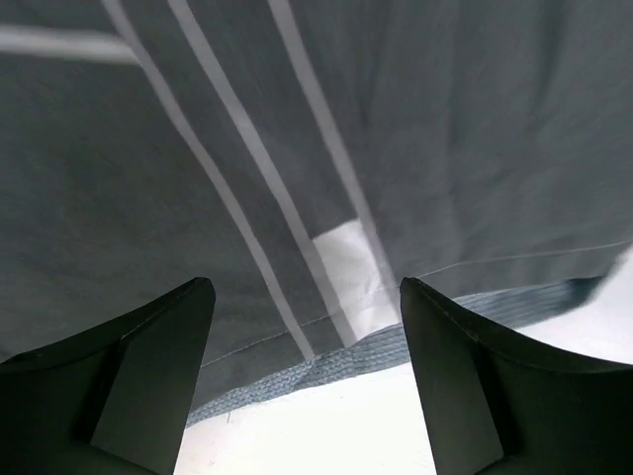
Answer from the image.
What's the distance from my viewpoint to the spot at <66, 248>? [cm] 17.1 cm
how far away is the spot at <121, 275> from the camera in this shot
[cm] 17.7 cm
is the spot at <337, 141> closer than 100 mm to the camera no
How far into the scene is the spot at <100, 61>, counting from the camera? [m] 0.154 m
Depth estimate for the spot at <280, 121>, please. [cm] 16.6 cm
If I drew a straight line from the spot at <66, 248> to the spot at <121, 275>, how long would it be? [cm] 2.5 cm
